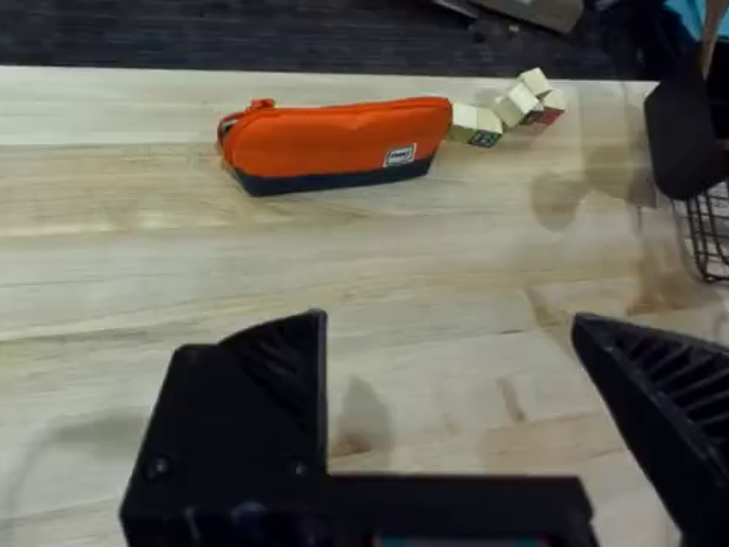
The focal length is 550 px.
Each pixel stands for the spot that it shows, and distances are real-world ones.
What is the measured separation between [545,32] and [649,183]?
1.593 meters

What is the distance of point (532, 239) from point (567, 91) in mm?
230

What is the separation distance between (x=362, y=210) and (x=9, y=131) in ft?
1.130

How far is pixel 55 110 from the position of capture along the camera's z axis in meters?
0.516

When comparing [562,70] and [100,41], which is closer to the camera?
[100,41]

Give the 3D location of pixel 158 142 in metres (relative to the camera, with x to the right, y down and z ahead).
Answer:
(-0.204, -0.130, 0.537)

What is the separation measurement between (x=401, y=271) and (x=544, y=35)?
184.2 cm

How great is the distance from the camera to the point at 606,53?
84.55 inches

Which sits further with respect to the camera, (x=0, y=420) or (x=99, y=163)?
(x=99, y=163)

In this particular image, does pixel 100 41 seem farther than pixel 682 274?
Yes

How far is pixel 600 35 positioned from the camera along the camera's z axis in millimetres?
2173

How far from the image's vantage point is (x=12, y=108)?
0.503m

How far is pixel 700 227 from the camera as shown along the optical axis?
0.717 m

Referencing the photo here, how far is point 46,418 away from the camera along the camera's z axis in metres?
0.427

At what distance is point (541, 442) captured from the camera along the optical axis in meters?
0.552

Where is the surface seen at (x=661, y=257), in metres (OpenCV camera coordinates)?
(0.352, -0.019, 0.683)

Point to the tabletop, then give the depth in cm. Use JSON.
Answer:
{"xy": [75, 260], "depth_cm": 47.4}

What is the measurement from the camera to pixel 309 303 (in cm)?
52.7
